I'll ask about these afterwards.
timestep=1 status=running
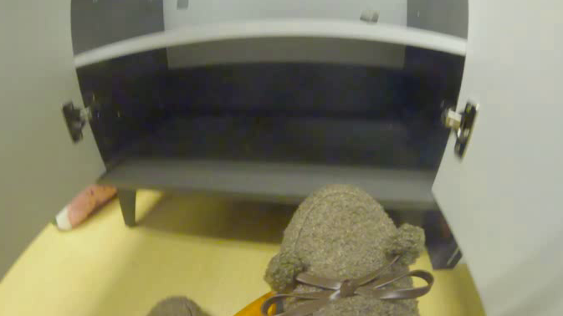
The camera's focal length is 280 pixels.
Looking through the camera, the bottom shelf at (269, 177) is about 32.6 centimeters away.
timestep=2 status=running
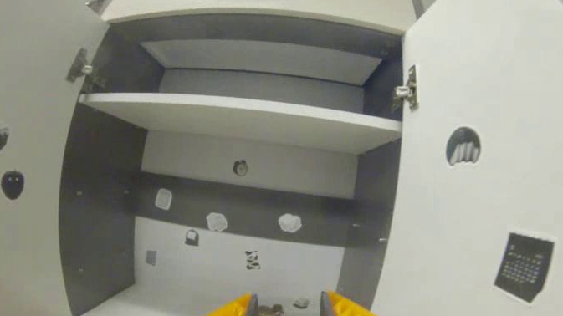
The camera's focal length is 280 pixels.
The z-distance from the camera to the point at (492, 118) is 15.1 centimeters.
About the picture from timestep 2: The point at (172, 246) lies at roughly 56.0 centimeters from the camera.
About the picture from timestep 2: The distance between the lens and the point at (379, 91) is 46.1 centimeters.
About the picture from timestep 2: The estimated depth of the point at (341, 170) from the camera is 59.1 centimeters.
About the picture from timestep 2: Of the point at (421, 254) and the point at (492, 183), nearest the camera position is the point at (492, 183).
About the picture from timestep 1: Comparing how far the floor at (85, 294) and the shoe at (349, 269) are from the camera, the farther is the floor.
